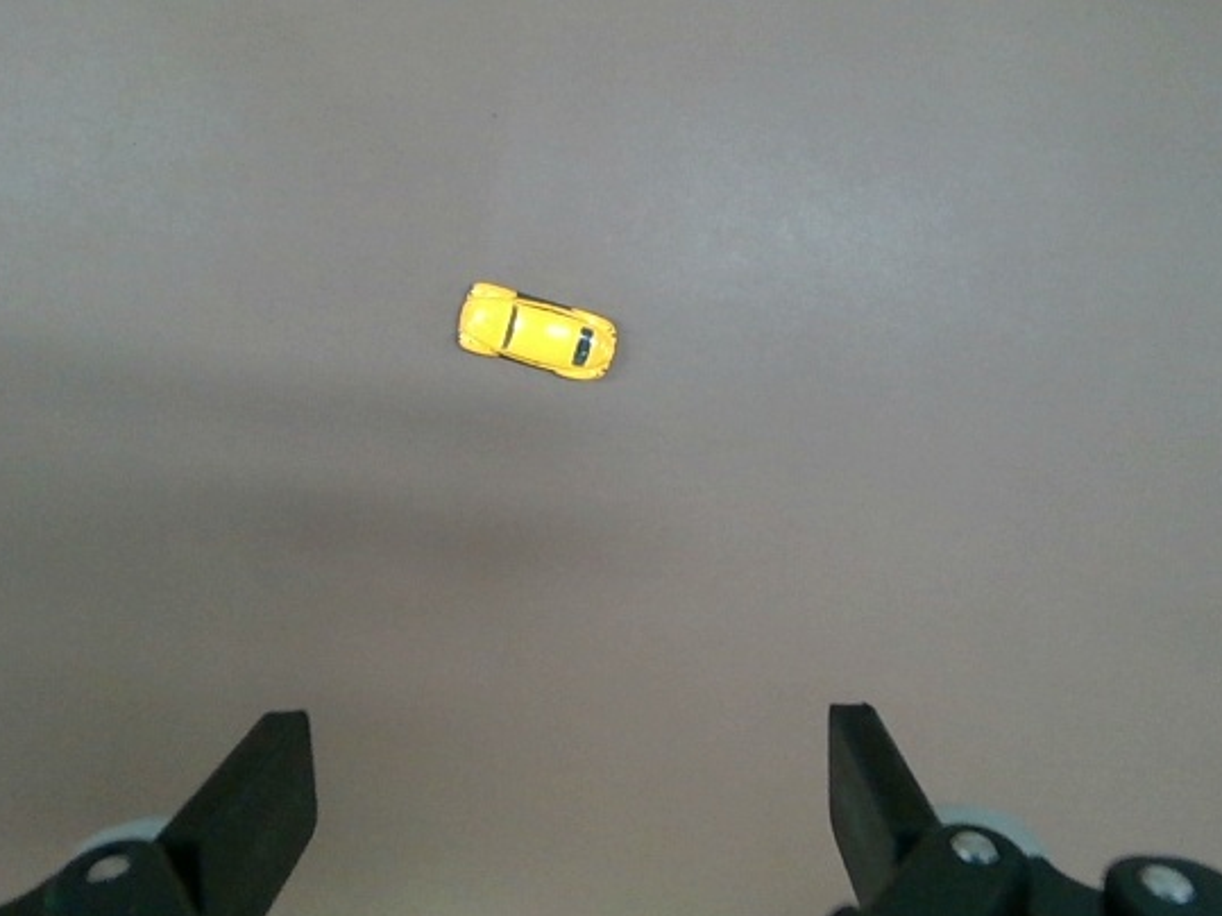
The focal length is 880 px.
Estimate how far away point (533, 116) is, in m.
0.59
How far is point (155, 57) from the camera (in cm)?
58.9
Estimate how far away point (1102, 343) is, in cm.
60.5
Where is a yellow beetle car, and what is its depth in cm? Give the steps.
Position in the image: (567, 341)
Edges: (460, 312), (613, 354)
Span in pixels = sqrt((613 - 460)**2 + (354 - 312)**2) = 159 px
Physical span ~ 10.6 cm
Depth = focal length * physical span / span in pixels = 880 * 10.6 / 159 = 58.7 cm
